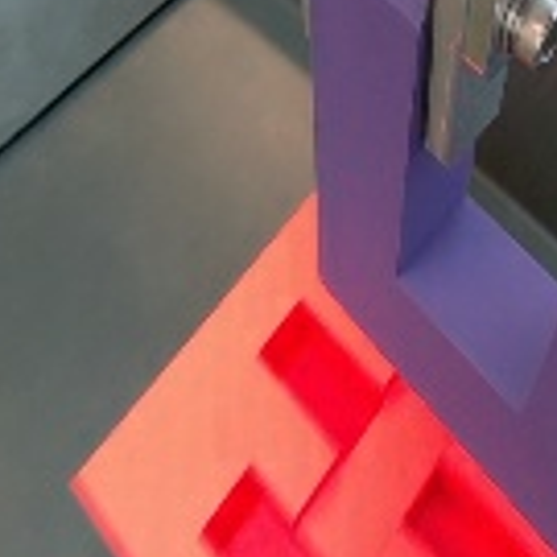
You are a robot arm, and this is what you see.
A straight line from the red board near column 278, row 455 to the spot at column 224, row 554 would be 2 inches long.
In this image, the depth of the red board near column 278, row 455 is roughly 13 inches.
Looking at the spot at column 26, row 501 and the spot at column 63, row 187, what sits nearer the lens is the spot at column 26, row 501.
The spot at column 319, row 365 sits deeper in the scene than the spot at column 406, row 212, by 10 inches.
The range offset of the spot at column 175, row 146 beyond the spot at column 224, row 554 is 5 inches.
